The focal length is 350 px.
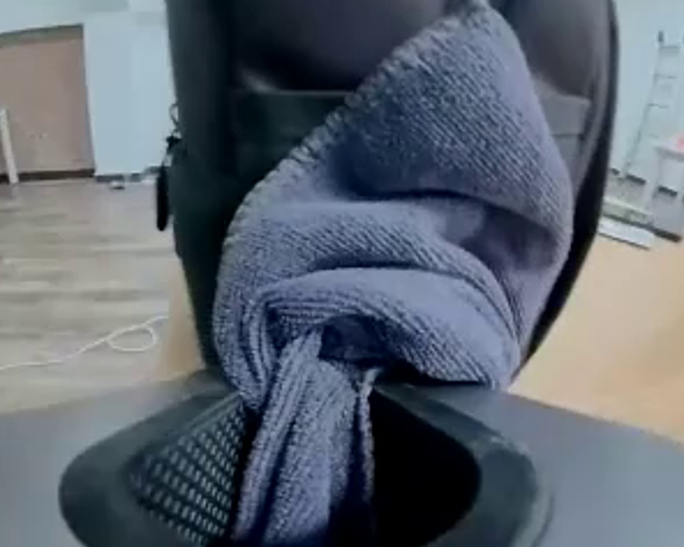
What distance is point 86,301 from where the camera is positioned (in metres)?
1.337

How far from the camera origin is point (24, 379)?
920 millimetres

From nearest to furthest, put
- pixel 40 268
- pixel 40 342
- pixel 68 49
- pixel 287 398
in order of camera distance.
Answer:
pixel 287 398 → pixel 40 342 → pixel 40 268 → pixel 68 49

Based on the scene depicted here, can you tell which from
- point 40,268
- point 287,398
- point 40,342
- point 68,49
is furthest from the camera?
point 68,49

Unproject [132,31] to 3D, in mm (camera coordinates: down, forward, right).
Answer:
(-1886, 2068, -1687)

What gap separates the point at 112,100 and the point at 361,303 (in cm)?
325.0

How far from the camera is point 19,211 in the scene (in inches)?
78.22

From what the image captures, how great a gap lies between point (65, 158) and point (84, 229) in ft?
4.360

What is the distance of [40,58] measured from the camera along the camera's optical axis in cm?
197.2

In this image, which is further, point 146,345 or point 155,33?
point 155,33

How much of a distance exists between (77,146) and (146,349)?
2561mm

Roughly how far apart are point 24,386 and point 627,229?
63.14 inches

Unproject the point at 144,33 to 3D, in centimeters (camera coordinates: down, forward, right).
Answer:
(-191.1, 214.7, -162.4)

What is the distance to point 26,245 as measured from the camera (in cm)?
163.3

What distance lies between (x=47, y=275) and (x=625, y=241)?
2.134 m

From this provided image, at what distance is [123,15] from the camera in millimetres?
1964

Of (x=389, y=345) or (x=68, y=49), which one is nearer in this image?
(x=389, y=345)

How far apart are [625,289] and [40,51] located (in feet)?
12.332

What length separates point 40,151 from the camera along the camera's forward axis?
241.4cm

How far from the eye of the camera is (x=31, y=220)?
1896 millimetres

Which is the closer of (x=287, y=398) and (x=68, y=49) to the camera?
(x=287, y=398)

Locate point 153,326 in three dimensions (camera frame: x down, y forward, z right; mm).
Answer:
(234, 1287, -729)

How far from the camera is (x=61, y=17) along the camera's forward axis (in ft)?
5.973
